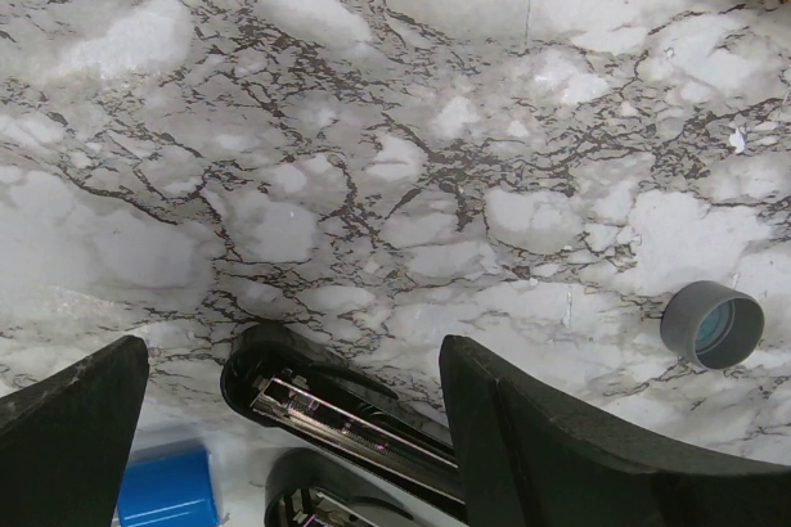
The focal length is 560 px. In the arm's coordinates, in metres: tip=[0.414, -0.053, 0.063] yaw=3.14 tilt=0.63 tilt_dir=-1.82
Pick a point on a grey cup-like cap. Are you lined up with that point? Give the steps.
Grey cup-like cap: at (713, 316)
Going straight down, the gripper lands at: (276, 296)
Gap right in the picture ≈ 0.177 m
Gap up in the picture ≈ -0.017 m
Picture right, in the arm's axes = (cos(yaw), sin(yaw)) = (cos(3.14), sin(3.14)) = (-1.000, 0.002)
Picture up, in the arm's axes = (-sin(yaw), cos(yaw)) = (-0.002, -1.000)
Move = gap right × picture right + gap up × picture up = 0.177 × (-1.000, 0.002) + (-0.017) × (-0.002, -1.000) = (-0.177, 0.017) m
New position = tip + move = (0.414, -0.053) + (-0.177, 0.017) = (0.237, -0.036) m
Length of the move = √((-0.177)² + 0.017²) = 0.178 m
Lined up (within 0.02 m)? 0.178 ≥ 0.02, so no
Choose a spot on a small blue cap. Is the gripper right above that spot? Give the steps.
Small blue cap: at (167, 499)
Going straight down, the gripper lands at: (276, 296)
Gap right in the picture ≈ -0.040 m
Gap up in the picture ≈ -0.062 m
Picture right, in the arm's axes = (cos(yaw), sin(yaw)) = (cos(3.14), sin(3.14)) = (-1.000, 0.002)
Picture up, in the arm's axes = (-sin(yaw), cos(yaw)) = (-0.002, -1.000)
Move = gap right × picture right + gap up × picture up = -0.040 × (-1.000, 0.002) + (-0.062) × (-0.002, -1.000) = (0.040, 0.062) m
New position = tip + move = (0.414, -0.053) + (0.040, 0.062) = (0.454, 0.009) m
Length of the move = √(0.040² + 0.062²) = 0.074 m
Lined up (within 0.02 m)? 0.074 ≥ 0.02, so no
